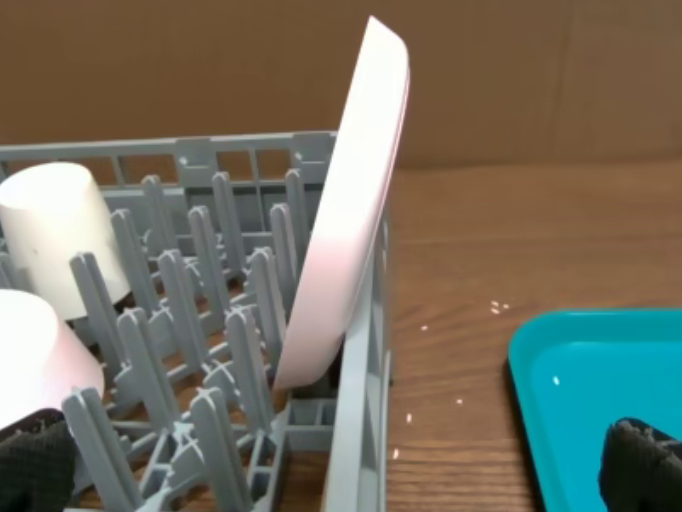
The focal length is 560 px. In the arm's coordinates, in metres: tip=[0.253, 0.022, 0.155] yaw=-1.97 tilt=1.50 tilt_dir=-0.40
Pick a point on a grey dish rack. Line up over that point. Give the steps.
Grey dish rack: at (189, 317)
Where the gripper would land: below the image
Error right in the image ≈ -0.093 m
Error up in the image ≈ 0.191 m
Image right, in the arm's axes = (cos(yaw), sin(yaw)) = (cos(-1.97), sin(-1.97)) = (-0.389, -0.921)
Image up, in the arm's axes = (-sin(yaw), cos(yaw)) = (0.921, -0.389)
Move = error right × image right + error up × image up = -0.093 × (-0.389, -0.921) + 0.191 × (0.921, -0.389) = (0.212, 0.011) m
Goal = tip + move = (0.253, 0.022) + (0.212, 0.011) = (0.465, 0.033) m
Distance to move = √(0.212² + 0.011²) = 0.212 m
Lined up to begin with (within 0.02 m)? 0.212 ≥ 0.02, so no
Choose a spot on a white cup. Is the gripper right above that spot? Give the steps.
White cup: at (50, 199)
Where the gripper would land: below the image
Error right in the image ≈ -0.181 m
Error up in the image ≈ 0.242 m
Image right, in the arm's axes = (cos(yaw), sin(yaw)) = (cos(-1.97), sin(-1.97)) = (-0.389, -0.921)
Image up, in the arm's axes = (-sin(yaw), cos(yaw)) = (0.921, -0.389)
Move = error right × image right + error up × image up = -0.181 × (-0.389, -0.921) + 0.242 × (0.921, -0.389) = (0.293, 0.073) m
Goal = tip + move = (0.253, 0.022) + (0.293, 0.073) = (0.546, 0.095) m
Distance to move = √(0.293² + 0.073²) = 0.302 m
Lined up (within 0.02 m)? 0.302 ≥ 0.02, so no
